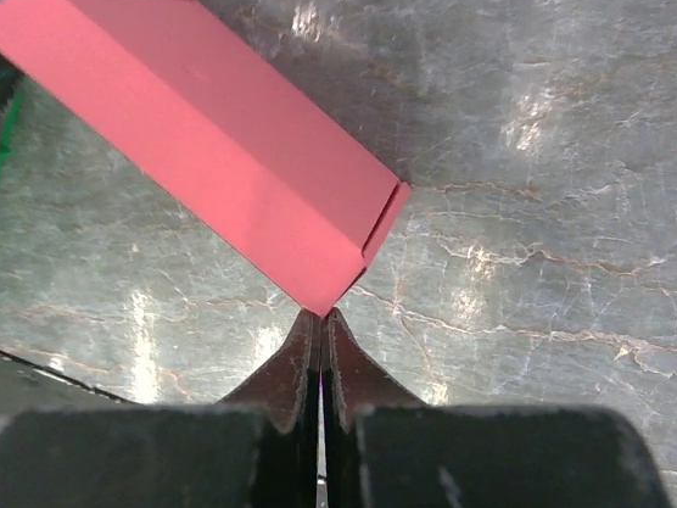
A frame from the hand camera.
(1) What is the depth value of point (100, 49) (m)?
Solution: Somewhere near 0.133 metres.
(2) What is the depth value of point (633, 166) (m)?
Solution: Somewhere near 0.184 metres.
(3) What is the depth value of point (561, 126) (m)?
Solution: Somewhere near 0.185 metres.
(4) What is the depth value of point (211, 206) (m)?
Solution: Somewhere near 0.139 metres.
